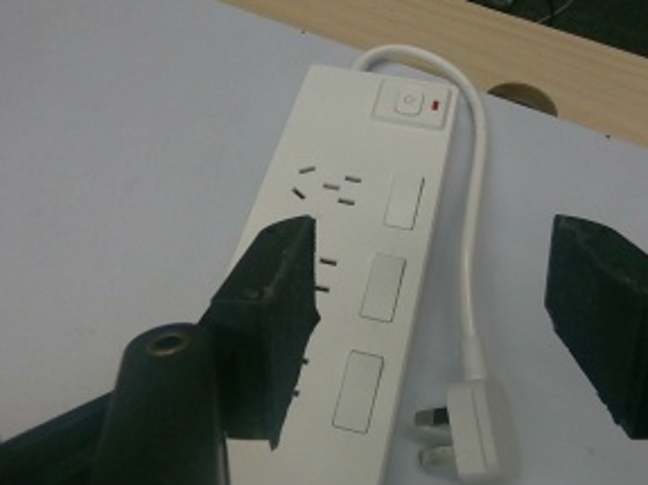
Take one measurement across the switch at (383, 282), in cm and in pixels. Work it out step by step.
Real span ≈ 2.9 cm
Edges: (375, 319), (390, 255)
Span in the image = √((390 − 375)² + (319 − 255)²) = 66 px
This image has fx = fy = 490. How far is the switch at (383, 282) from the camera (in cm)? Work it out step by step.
Depth = focal length × real span / span in the image = 490 × 2.9 / 66 = 21.5 cm
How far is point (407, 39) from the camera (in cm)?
34.7
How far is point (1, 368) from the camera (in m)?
0.22
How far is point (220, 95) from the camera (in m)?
0.29
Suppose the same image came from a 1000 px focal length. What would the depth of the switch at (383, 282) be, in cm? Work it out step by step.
Depth = focal length × real span / span in the image = 1000 × 2.9 / 66 = 43.9 cm
